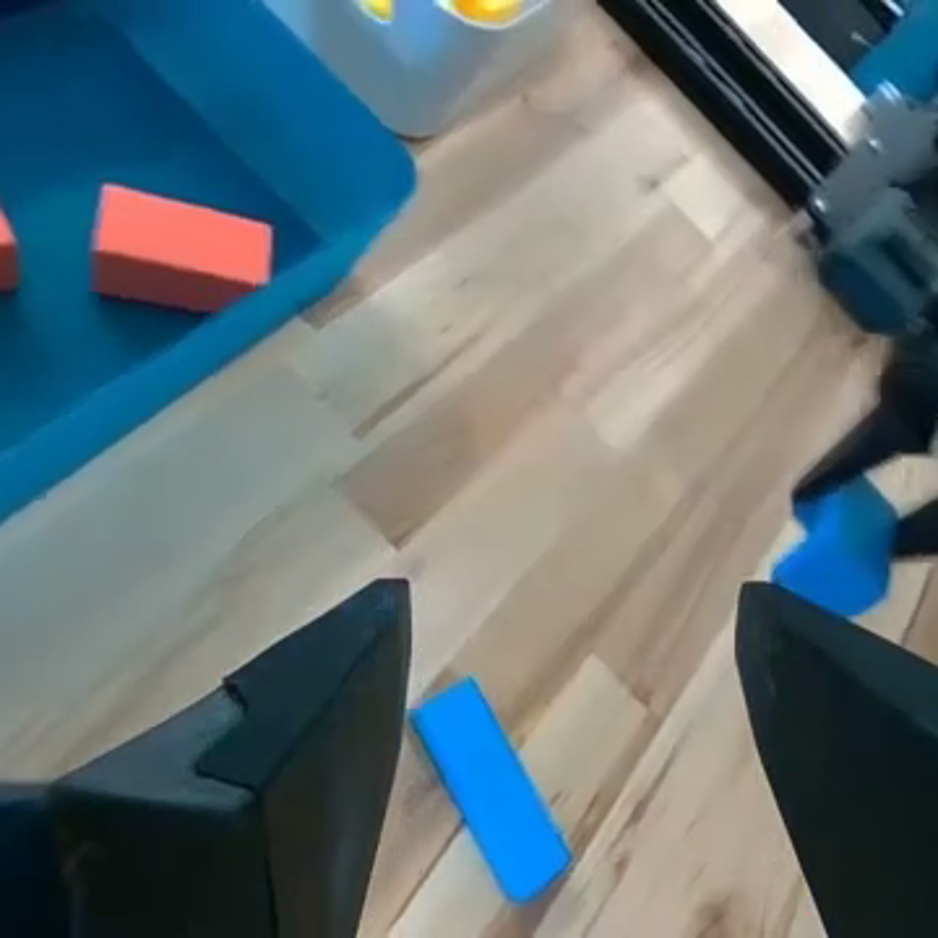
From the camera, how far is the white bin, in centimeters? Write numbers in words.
Thirty-seven centimetres
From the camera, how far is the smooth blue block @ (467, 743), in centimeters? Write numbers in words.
Thirty centimetres
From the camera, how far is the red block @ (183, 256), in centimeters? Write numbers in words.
Thirty-one centimetres
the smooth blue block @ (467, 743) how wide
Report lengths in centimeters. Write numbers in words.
Three centimetres
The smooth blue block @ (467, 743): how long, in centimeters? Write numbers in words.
Eight centimetres
